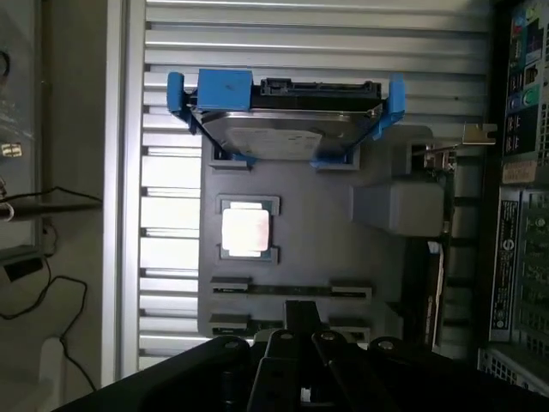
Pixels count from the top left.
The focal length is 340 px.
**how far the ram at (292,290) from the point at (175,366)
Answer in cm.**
approx. 23.8 centimeters

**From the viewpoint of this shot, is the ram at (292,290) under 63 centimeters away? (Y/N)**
Y

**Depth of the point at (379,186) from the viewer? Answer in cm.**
approx. 22.0 centimeters

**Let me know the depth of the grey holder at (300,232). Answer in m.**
approx. 0.318 meters

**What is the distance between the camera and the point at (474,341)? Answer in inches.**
approx. 12.5 inches

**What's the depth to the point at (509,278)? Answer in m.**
approx. 0.304 meters

